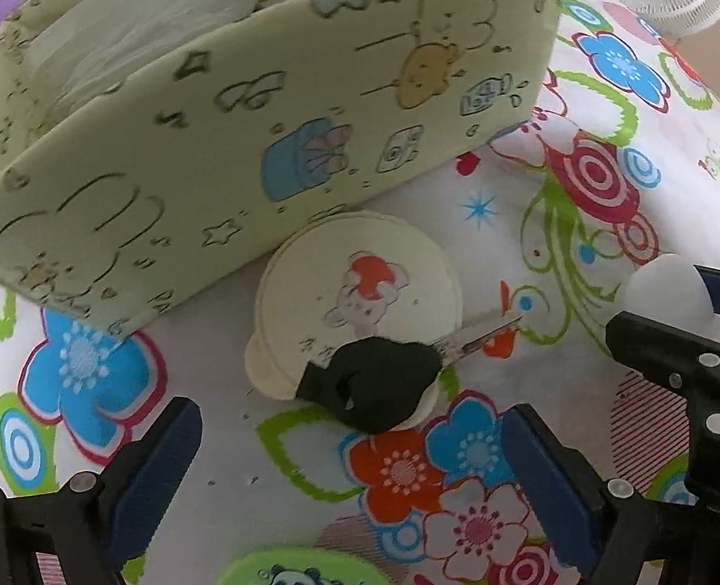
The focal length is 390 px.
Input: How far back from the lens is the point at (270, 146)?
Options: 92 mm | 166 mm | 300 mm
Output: 92 mm
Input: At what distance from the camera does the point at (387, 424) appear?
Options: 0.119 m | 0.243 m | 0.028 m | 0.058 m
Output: 0.119 m
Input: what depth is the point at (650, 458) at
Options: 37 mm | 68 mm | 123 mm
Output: 123 mm
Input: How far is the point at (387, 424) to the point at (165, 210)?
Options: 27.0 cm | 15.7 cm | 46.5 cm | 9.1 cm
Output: 9.1 cm
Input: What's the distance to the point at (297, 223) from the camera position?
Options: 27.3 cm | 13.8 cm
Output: 13.8 cm
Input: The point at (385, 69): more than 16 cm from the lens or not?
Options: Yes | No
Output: No
